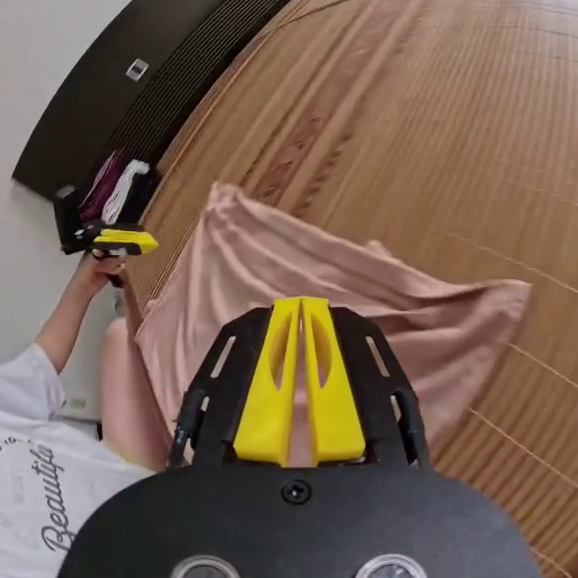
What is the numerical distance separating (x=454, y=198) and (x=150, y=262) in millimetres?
606

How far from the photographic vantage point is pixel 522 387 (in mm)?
151

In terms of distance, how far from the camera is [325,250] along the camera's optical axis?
0.298 m

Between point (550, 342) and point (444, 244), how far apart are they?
119mm

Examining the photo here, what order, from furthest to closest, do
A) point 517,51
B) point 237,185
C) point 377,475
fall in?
point 237,185
point 517,51
point 377,475

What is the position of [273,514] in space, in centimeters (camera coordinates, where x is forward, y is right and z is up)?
(4.3, -0.3, -4.2)

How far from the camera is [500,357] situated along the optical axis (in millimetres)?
168

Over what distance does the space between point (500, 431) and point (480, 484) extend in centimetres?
4.3

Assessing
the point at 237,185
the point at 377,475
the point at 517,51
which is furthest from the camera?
the point at 237,185

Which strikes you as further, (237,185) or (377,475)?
(237,185)

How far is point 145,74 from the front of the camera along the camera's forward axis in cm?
101.2

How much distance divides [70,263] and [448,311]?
1.726 m

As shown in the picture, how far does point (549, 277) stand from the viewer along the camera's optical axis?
0.154 meters

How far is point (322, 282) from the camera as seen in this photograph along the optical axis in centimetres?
29.4

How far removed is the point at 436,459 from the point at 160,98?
158.8 cm

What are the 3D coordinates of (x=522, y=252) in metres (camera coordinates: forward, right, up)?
(0.172, 0.182, 0.025)

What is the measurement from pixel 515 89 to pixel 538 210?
0.507ft

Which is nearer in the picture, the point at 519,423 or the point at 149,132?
the point at 519,423

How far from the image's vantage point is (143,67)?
3.246 ft

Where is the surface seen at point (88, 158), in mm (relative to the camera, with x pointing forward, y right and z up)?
(1080, -990, 610)

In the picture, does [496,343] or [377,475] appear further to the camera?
[496,343]

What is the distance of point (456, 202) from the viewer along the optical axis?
0.715ft

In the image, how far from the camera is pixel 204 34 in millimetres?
1022
